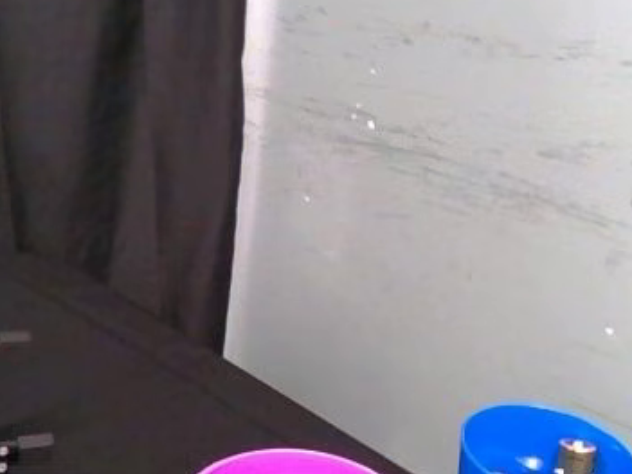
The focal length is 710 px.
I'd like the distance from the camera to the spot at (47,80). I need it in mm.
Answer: Roughly 809 mm
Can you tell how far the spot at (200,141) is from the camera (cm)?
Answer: Roughly 94.0 cm
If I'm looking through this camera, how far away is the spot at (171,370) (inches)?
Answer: Roughly 25.0 in
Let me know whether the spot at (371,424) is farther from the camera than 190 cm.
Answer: Nope
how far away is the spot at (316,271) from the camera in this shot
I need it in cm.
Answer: Roughly 97.4 cm
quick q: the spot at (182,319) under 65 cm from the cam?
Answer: Nope
